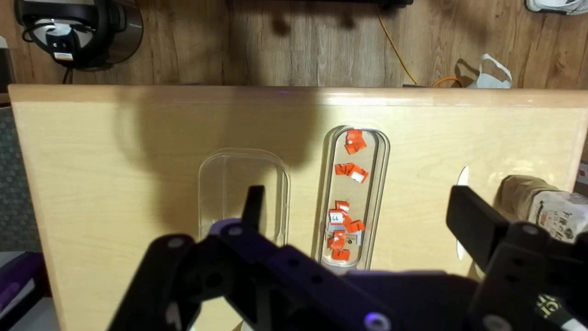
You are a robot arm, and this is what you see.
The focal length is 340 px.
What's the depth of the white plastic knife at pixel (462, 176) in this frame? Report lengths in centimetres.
~54.2 centimetres
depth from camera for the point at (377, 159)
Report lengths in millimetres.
~536 millimetres
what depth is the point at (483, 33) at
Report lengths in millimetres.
~1207 millimetres
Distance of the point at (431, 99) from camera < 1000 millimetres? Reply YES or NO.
YES
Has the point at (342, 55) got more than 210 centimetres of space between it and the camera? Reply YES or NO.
NO
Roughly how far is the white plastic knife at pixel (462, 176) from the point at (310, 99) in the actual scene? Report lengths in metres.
~0.275 metres
